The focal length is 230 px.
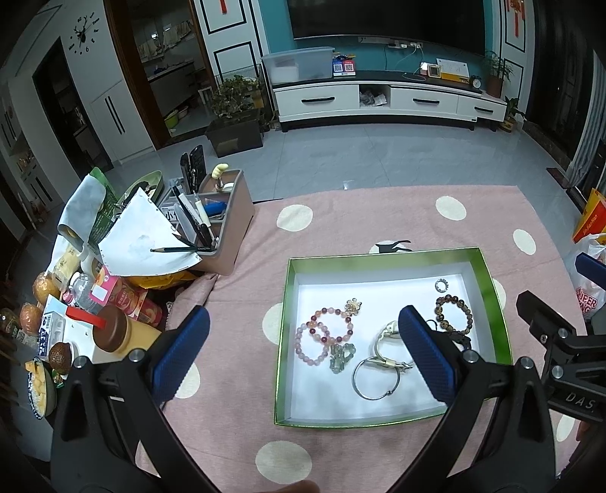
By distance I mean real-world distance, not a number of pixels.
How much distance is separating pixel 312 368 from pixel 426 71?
2143mm

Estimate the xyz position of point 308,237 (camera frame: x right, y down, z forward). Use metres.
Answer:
(0.010, -0.004, 0.411)

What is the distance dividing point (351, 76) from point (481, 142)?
1177 mm

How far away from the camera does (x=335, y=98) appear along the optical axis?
141.7cm

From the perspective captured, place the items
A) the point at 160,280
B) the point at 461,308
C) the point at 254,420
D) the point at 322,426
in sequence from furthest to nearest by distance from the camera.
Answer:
the point at 160,280 → the point at 461,308 → the point at 254,420 → the point at 322,426

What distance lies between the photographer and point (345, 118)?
1.581 metres

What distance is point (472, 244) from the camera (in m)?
0.346

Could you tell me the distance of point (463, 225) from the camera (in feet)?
1.232

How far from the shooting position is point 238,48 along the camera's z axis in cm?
130.6

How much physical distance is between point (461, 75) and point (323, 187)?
173.4 centimetres

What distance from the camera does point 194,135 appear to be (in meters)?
2.036

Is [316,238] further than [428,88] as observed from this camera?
No

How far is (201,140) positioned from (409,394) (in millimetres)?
2294

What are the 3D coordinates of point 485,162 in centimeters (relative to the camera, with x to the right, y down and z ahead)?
(129.7, -55.5, 120.4)

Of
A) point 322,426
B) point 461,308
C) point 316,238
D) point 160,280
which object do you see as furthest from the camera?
point 316,238

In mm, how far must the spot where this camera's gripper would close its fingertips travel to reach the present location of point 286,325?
145

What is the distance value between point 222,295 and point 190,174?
0.716 feet

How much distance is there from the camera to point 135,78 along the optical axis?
1.411 m

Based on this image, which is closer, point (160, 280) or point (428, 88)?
point (160, 280)

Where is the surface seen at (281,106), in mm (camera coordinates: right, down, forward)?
(-157, -962, 1479)

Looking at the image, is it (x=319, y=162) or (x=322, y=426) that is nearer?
(x=322, y=426)

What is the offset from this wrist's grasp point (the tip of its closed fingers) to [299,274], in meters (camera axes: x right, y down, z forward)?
(-0.004, 0.013, 0.195)

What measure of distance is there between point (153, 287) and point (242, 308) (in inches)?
5.69

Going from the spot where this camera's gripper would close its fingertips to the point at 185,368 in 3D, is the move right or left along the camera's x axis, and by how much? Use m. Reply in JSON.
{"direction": "left", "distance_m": 0.049}

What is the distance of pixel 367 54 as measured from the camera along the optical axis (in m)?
1.357

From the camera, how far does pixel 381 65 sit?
4.648 ft

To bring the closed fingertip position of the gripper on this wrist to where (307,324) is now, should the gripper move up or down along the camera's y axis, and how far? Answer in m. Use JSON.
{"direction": "down", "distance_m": 0.082}
